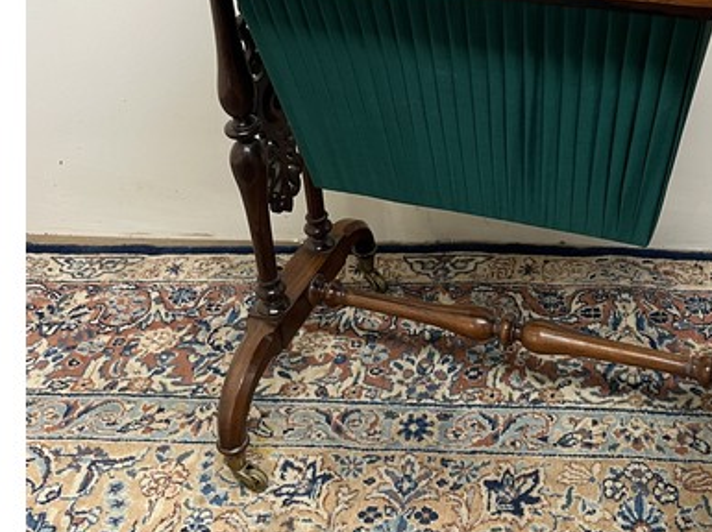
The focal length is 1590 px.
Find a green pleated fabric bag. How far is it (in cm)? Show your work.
Position in the image: (479, 98)
Opposite edges: (261, 54), (679, 139)
Size in the image = sqrt((679 - 261)**2 + (139 - 54)**2) = 427 px
True size ~ 33.9 cm
Depth = focal length * true size / size in the image = 1590 * 33.9 / 427 = 126.2 cm
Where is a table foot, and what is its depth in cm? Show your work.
Position in the image: (278, 340)
Opposite edges: (220, 453), (341, 220)
Size in the image = sqrt((341 - 220)**2 + (453 - 220)**2) = 263 px
True size ~ 23.7 cm
Depth = focal length * true size / size in the image = 1590 * 23.7 / 263 = 143.3 cm
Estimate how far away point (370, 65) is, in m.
1.283
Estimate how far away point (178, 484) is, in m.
1.395
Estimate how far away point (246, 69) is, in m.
1.322
